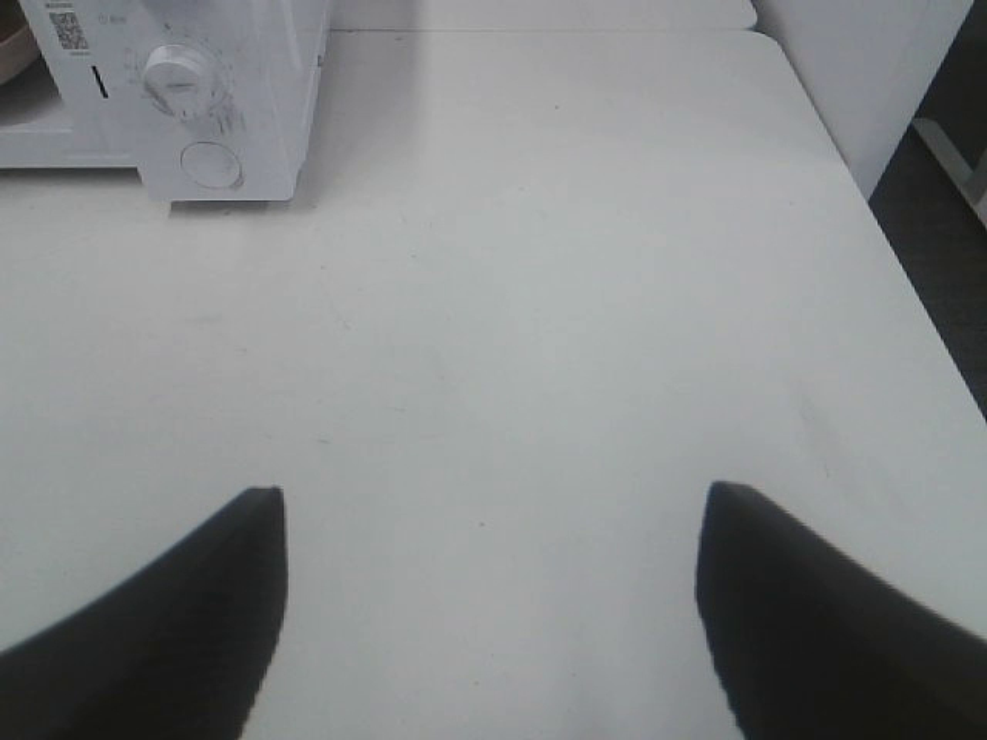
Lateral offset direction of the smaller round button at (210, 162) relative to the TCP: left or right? left
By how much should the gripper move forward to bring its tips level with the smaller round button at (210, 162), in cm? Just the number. 39.1
